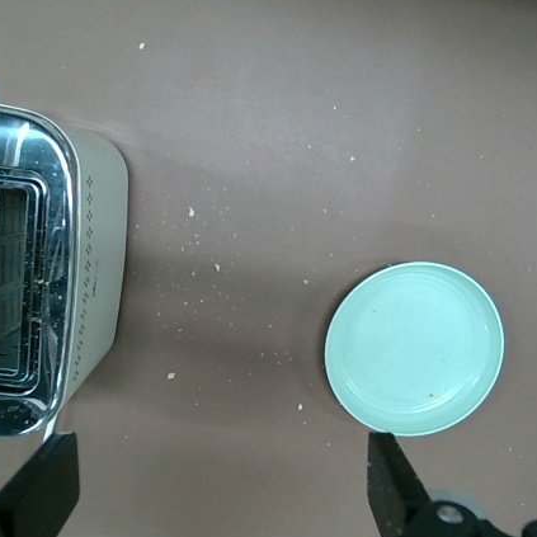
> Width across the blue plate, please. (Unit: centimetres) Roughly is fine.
20 centimeters
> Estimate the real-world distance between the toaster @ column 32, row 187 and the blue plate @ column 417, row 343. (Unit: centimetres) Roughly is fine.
42 centimeters
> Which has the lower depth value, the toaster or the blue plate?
the toaster
